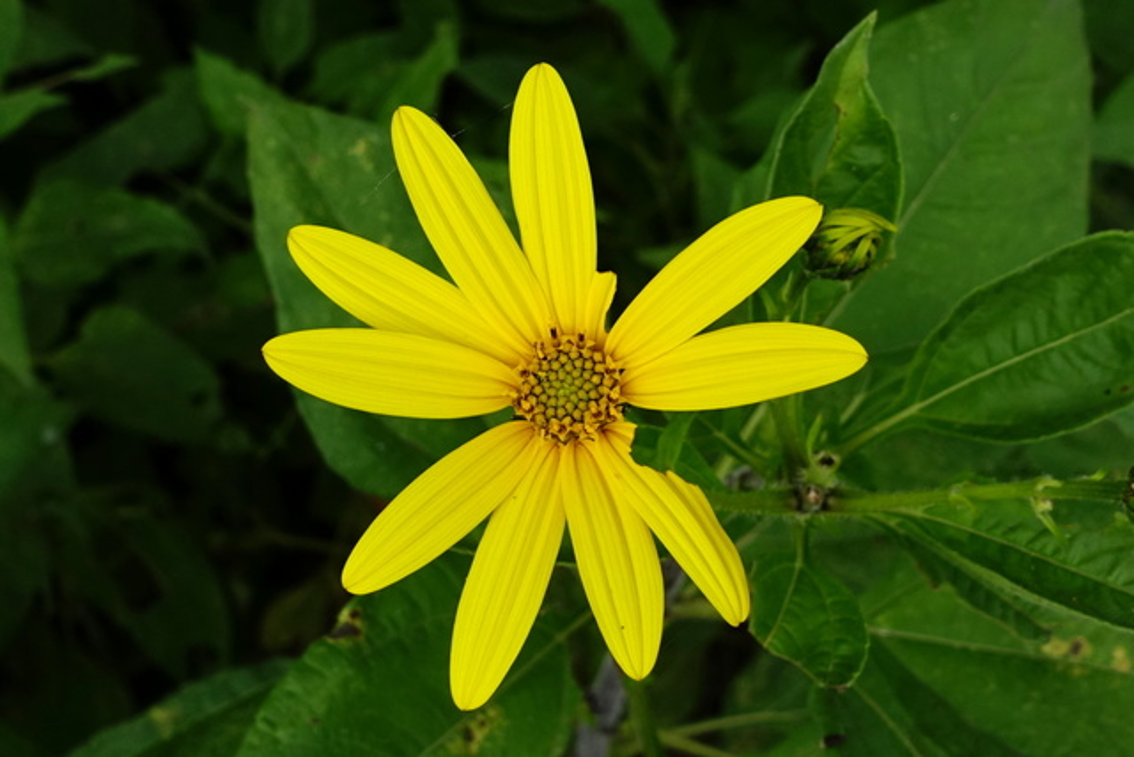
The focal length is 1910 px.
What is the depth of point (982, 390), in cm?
28.0
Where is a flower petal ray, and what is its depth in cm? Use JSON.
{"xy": [507, 582], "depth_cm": 25.2}
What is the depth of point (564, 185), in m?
0.25
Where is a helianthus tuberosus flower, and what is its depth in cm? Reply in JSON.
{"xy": [546, 385], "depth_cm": 26.4}
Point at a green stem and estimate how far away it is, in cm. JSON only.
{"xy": [922, 499], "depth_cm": 25.7}
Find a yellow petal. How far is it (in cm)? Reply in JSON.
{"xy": [551, 192], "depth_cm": 25.1}
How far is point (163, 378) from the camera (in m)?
0.40
